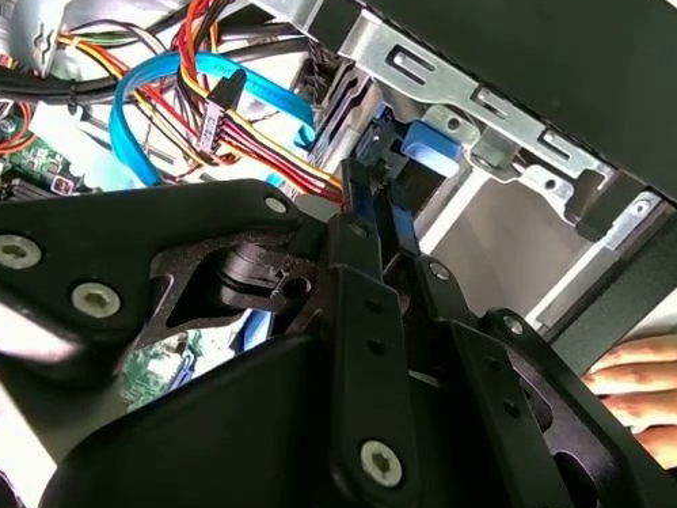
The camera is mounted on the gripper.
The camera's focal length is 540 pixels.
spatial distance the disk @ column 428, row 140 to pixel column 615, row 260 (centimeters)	6.7
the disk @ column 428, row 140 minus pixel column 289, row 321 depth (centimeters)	3.1
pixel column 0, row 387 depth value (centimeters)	6.6
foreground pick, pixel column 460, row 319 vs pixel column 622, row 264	pixel column 460, row 319
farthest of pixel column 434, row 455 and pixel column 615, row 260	pixel column 615, row 260
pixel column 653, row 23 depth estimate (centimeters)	12.4
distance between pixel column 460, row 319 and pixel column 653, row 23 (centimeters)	8.3
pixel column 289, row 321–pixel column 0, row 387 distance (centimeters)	6.1
